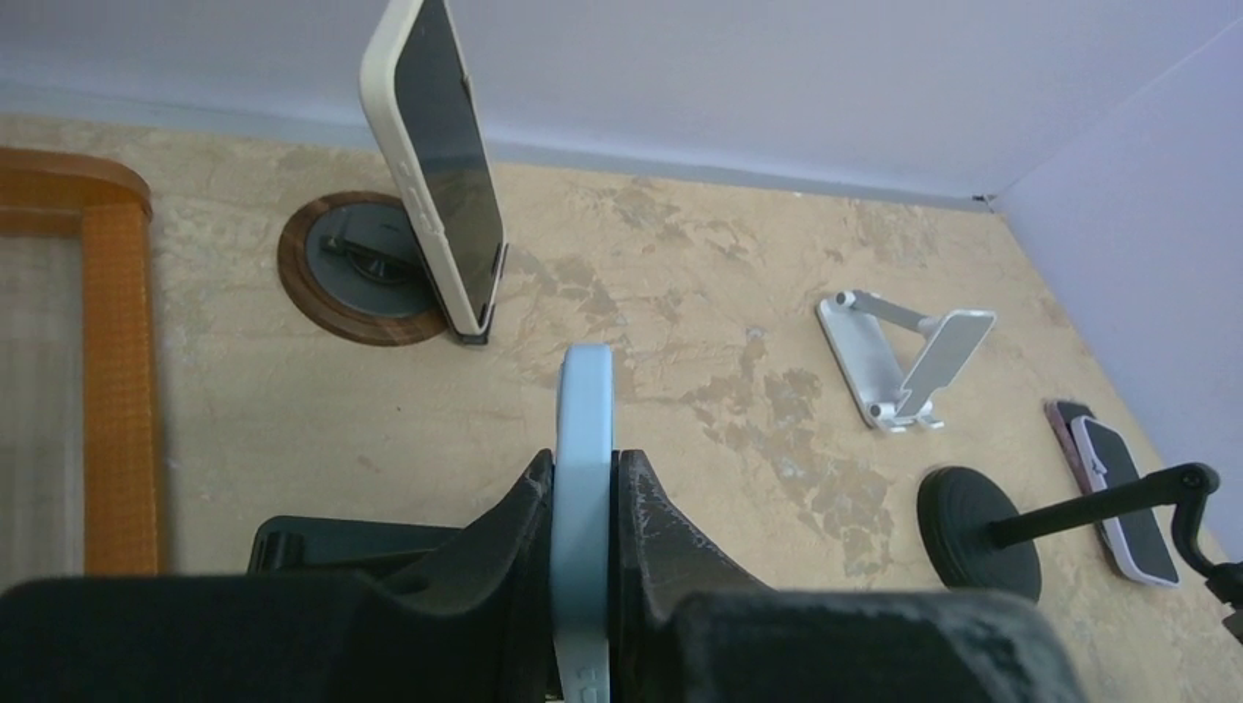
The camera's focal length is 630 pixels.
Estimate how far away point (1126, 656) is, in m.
0.490
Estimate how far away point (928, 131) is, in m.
0.638
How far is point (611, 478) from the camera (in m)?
0.129
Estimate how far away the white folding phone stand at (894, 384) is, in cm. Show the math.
Real span ≈ 9.2 cm
Edge pixels: (887, 429), (907, 308)
Span in pixels = √((907 − 887)² + (429 − 308)²) = 123 px
Distance = focal length × real span / span in pixels = 630 × 9.2 / 123 = 47.1 cm
